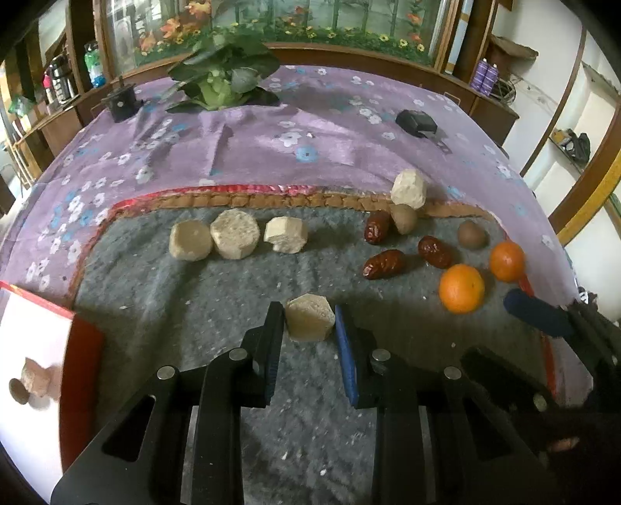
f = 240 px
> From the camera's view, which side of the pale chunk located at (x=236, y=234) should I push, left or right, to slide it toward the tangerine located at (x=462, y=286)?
left
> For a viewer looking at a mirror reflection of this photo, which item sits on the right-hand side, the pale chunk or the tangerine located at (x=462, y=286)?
the pale chunk
